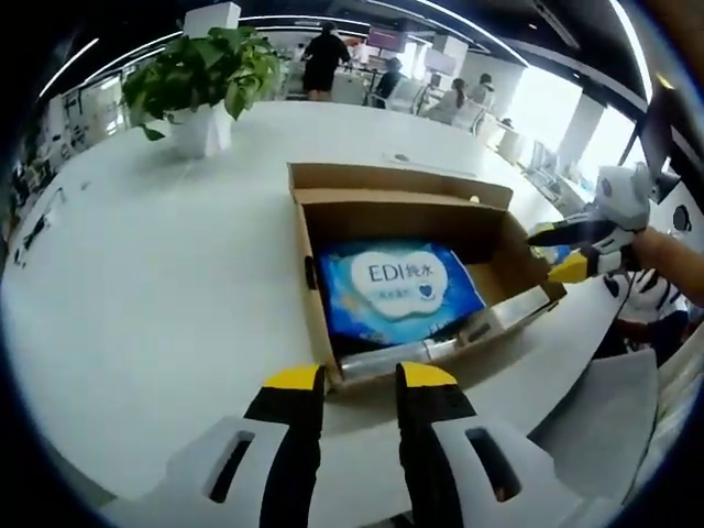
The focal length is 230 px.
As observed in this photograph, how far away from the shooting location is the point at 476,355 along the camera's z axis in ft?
0.750

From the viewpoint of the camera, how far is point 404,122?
82.2cm

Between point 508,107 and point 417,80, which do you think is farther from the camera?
point 508,107

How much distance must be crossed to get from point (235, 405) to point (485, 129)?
458.9 cm

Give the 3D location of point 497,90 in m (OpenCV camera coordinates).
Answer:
(2.967, -3.697, 3.324)

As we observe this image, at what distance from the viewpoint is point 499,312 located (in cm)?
19.4

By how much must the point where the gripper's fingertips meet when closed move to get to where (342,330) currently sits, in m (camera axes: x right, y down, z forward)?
(-0.012, 0.006, 0.060)

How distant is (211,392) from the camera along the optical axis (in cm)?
15.1

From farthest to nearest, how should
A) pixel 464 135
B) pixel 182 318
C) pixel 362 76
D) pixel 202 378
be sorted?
pixel 362 76, pixel 464 135, pixel 182 318, pixel 202 378

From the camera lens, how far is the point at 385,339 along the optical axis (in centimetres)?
19.7

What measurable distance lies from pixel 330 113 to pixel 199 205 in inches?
24.96

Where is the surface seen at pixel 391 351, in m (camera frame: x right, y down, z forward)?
(0.026, 0.077, 0.187)

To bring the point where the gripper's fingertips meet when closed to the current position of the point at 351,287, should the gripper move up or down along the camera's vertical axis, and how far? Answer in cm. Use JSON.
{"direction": "up", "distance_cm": 2.6}

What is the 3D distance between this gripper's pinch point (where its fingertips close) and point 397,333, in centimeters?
8.9

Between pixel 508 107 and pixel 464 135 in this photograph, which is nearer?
pixel 464 135

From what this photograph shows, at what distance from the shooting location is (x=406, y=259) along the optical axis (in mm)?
251

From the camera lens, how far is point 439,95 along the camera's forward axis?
9.696 ft

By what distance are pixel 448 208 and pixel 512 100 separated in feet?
17.441

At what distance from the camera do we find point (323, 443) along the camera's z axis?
148mm

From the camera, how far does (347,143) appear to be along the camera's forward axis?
20.93 inches

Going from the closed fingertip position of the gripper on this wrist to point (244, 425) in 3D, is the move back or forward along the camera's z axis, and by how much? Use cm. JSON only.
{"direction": "back", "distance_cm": 7.0}

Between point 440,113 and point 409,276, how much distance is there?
3.310m

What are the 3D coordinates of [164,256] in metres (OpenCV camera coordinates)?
(-0.256, -0.006, 0.224)

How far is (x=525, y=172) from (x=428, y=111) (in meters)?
1.630

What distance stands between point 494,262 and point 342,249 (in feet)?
0.794

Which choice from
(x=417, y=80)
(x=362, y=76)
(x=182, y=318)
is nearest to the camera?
(x=182, y=318)
